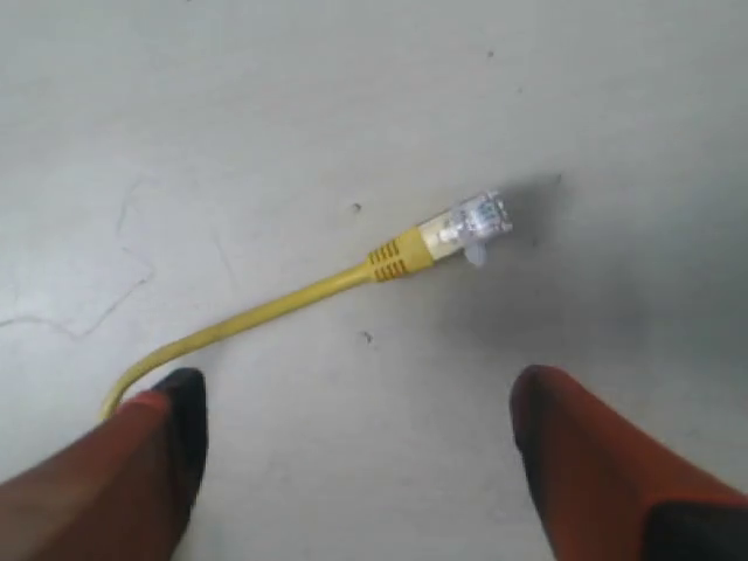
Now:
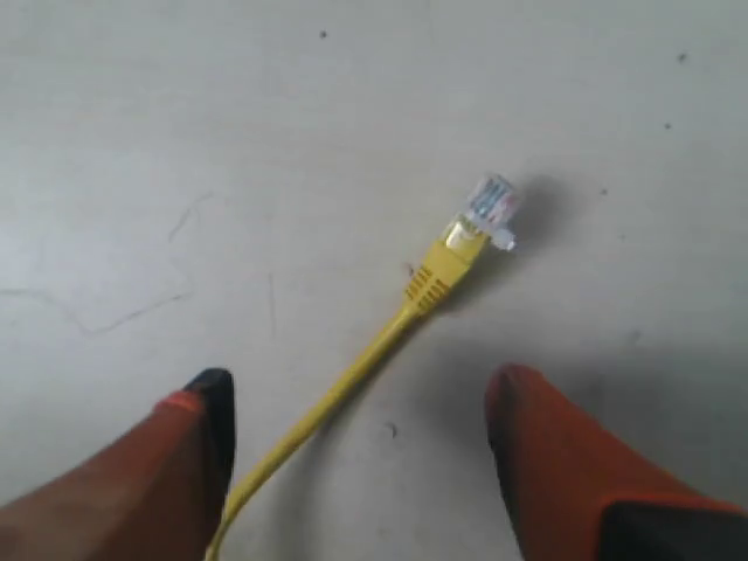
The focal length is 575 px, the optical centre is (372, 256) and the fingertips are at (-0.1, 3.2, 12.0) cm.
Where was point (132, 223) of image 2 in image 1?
[81, 227]
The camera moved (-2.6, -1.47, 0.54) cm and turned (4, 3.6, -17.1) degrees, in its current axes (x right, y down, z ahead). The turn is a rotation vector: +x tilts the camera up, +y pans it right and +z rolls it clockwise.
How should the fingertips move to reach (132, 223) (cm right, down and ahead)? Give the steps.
Match in image 1: (81, 227)
Lens distortion: small
Without the rotation = (81, 227) rotated by (-4, -3.6, 17.1) degrees = (53, 174)
Parallax in x = 53 − 132 = -79 px
Pixels from centre = 53 − 372 = -319 px
Depth = (focal length × move right − pixels from centre × move ahead) ÷ parallax = (575 × (-2.6) − (-319) × 0.54) ÷ (-79) = (-1495 − (-172.26)) ÷ (-79) = -1322.74 ÷ (-79) = 16.7 cm
Right of the camera = (x − centre x) × depth ÷ focal length = (132 − 372) × 16.7 ÷ 575 = -7.0 cm
Down from the camera = (y − centre y) × depth ÷ focal length = (223 − 256) × 16.7 ÷ 575 = -1.0 cm
Offset = (right, down, depth) − fingertips = (-7.0, -1.0, 16.7) − (-0.1, 3.2, 12.0) = (-6.9, -4.2, 4.7) cm
Would the fingertips close on that exact spot? no
